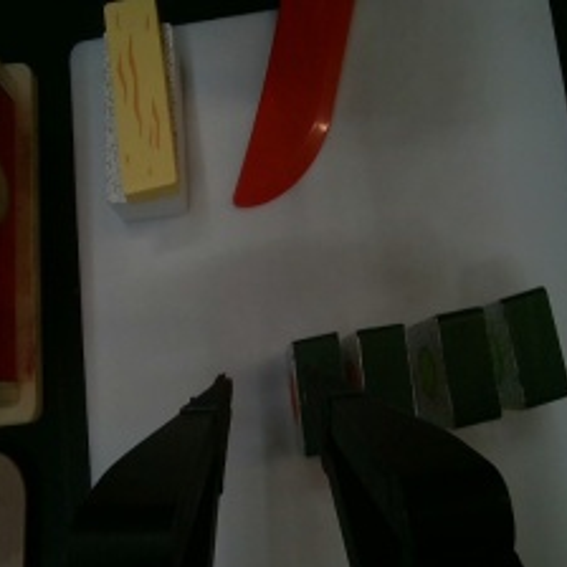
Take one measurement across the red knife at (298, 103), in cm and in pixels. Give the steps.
Physical size ≈ 3.9 cm
Endpoints: (261, 95), (332, 112)
Size in pixels = √((332 - 261)² + (112 - 95)²) = 73 px
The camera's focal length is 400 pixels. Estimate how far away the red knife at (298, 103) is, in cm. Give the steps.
Depth = focal length · physical size / size in pixels = 400 · 3.9 / 73 = 21.4 cm
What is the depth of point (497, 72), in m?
0.214
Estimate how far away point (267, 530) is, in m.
0.197
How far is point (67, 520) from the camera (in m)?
0.200
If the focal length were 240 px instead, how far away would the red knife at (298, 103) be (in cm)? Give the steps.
Depth = focal length · physical size / size in pixels = 240 · 3.9 / 73 = 12.8 cm
